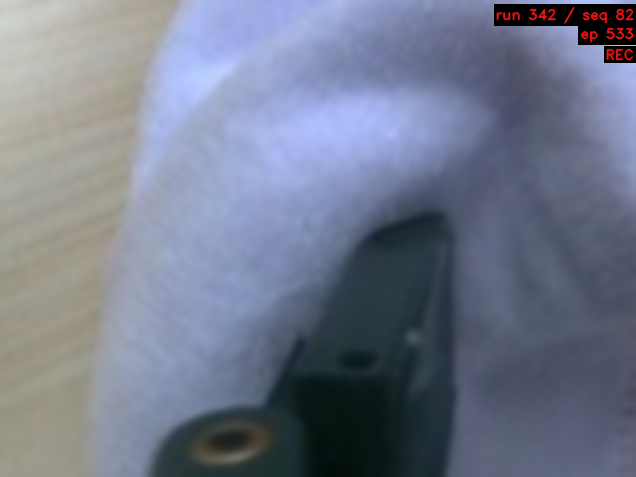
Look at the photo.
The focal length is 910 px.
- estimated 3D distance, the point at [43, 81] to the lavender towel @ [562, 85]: 6.1 inches.
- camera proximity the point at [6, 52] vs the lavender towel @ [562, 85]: The lavender towel @ [562, 85].
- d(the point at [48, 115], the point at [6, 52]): 0.8 inches.
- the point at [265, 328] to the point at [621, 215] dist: 1.5 inches.
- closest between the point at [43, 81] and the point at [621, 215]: The point at [621, 215].
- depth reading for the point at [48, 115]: 8.3 inches.
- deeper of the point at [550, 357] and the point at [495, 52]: The point at [550, 357].
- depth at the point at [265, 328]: 3.8 inches.
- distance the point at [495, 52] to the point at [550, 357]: 1.9 inches.
